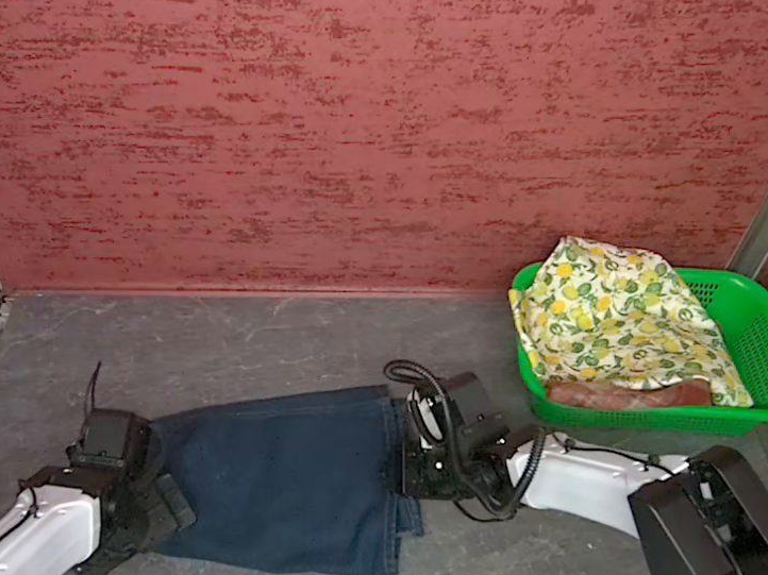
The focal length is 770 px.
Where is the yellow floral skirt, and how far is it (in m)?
(600, 316), 1.148 m
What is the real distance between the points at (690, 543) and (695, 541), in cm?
0.4
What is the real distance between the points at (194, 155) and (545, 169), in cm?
49.2
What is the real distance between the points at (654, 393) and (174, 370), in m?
0.663
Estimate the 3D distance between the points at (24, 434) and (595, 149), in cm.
88.3
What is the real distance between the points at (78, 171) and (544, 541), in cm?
81.0
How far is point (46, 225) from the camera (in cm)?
117.0
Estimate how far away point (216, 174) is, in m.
1.091
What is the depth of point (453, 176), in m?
1.090
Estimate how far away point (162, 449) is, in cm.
79.4
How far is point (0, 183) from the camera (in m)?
1.106
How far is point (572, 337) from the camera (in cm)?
114.3
